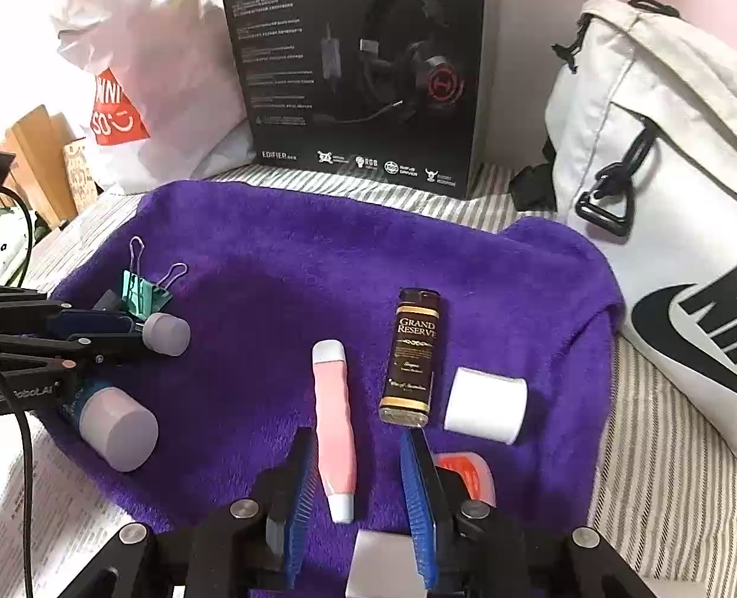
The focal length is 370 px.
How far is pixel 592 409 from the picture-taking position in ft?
0.440

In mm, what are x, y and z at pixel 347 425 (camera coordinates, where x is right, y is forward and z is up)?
(-9, 155, -55)

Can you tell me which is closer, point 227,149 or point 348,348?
point 348,348

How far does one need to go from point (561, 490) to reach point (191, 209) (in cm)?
30.4

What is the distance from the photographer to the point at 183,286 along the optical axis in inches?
9.31

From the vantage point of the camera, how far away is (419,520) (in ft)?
0.251

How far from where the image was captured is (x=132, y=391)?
7.16 inches

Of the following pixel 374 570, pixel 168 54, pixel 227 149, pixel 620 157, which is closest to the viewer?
pixel 374 570

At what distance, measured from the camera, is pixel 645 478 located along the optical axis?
137 millimetres

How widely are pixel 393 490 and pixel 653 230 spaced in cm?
18.0

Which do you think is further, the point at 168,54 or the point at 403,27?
the point at 168,54

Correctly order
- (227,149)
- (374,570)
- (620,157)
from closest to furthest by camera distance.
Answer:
(374,570), (620,157), (227,149)

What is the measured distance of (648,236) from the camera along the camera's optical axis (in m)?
0.149

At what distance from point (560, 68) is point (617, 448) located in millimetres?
271

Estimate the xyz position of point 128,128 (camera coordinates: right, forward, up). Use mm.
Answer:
(-213, 261, 163)

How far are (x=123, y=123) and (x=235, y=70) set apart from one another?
0.373 ft

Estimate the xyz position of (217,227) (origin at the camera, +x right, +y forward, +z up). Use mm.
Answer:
(-114, 264, 57)

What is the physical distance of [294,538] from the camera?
0.064 metres

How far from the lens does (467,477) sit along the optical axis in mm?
129

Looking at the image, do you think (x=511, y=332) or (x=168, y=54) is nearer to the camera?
(x=511, y=332)

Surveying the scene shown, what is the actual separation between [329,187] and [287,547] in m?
0.298

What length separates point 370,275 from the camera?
228 millimetres

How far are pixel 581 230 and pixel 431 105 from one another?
0.140m
